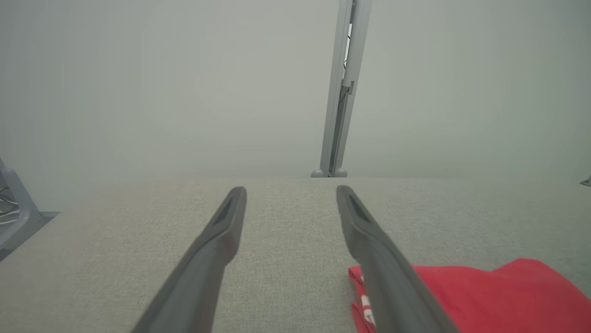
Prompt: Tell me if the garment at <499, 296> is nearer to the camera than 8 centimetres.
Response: no

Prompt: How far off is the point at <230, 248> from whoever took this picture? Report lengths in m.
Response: Estimated at 0.080 metres.

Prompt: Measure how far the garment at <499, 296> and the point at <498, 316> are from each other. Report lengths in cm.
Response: Around 1.9 centimetres.

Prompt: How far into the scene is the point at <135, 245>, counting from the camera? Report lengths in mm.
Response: 249 millimetres, roughly.

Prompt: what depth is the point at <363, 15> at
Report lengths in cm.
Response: I'd say 52.8 centimetres.

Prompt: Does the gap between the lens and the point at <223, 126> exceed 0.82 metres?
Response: no

